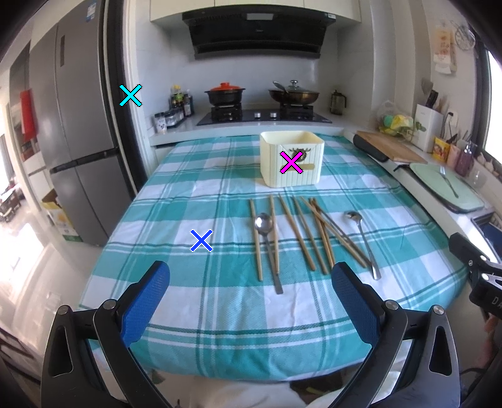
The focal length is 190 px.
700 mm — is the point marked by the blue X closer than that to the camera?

Yep.

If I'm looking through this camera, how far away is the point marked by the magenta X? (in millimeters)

479 mm.

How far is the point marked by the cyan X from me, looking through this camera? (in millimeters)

664 mm.

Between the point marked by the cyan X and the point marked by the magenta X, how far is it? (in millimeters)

798 mm.

